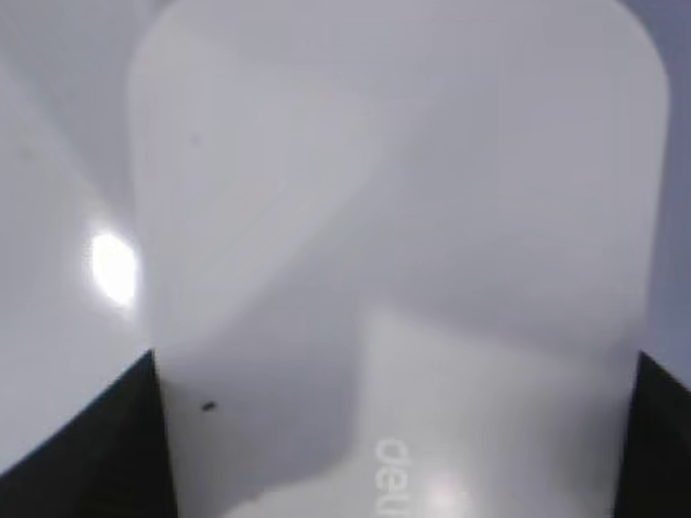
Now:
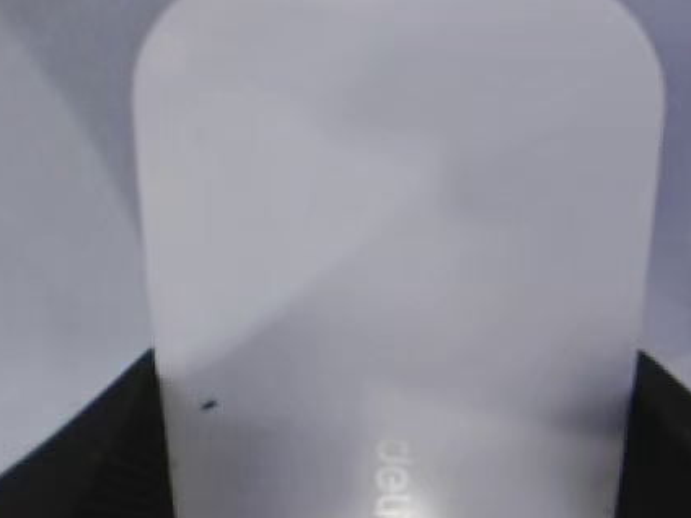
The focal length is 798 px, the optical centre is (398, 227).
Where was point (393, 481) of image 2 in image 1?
moved
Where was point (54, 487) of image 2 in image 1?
on the gripper
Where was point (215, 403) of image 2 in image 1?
moved
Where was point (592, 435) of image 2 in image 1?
moved
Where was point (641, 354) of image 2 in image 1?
on the gripper
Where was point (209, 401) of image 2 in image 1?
moved
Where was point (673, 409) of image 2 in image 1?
on the gripper
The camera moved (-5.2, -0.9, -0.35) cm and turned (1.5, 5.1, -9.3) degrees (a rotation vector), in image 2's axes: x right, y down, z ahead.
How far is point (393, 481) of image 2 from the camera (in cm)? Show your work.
Same point in image 1: it moved, so can't triangulate
Depth by eye ≈ 10.9 cm
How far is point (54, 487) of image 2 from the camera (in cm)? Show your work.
Same point in image 1: it moves with the camera, so can't triangulate
Depth by eye ≈ 8.0 cm
